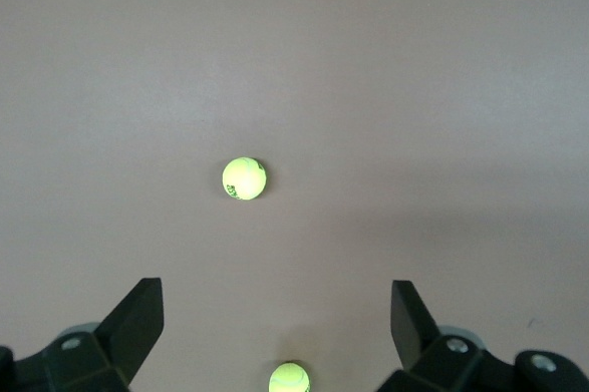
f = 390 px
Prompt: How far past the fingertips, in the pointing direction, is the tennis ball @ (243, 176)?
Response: 42.9 centimeters

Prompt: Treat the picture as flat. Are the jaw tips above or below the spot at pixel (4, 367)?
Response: above

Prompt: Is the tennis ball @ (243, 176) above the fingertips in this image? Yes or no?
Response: yes

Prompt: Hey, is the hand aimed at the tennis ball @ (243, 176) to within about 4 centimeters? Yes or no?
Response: no

